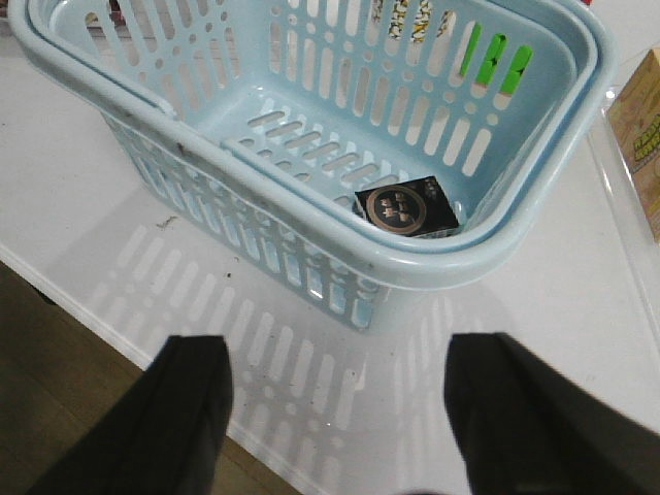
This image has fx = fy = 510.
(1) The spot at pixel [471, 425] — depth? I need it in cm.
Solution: 9.4
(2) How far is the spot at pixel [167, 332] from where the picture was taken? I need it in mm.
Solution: 387
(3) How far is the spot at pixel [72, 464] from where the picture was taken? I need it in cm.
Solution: 7.5
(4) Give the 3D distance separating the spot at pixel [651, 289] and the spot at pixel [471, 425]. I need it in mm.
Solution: 411
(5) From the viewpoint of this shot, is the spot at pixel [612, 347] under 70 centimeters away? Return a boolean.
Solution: True
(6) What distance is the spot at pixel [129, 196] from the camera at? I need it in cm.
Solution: 44.6
